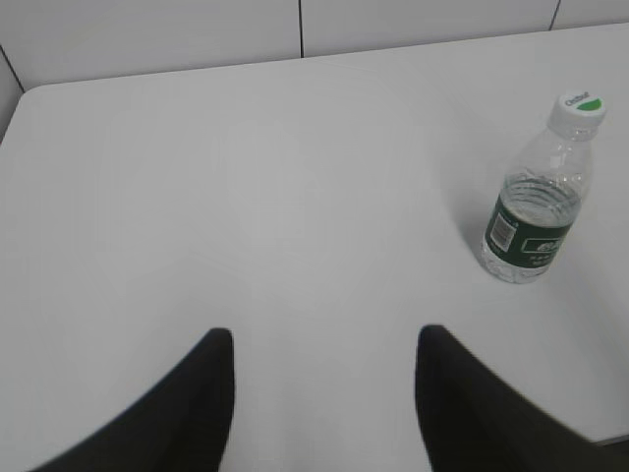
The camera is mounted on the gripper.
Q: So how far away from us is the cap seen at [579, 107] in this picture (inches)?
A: 13.3 inches
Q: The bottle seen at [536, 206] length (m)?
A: 0.165 meters
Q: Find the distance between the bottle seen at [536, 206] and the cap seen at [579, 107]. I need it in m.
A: 0.075 meters
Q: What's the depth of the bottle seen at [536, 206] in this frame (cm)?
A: 36.6 centimeters
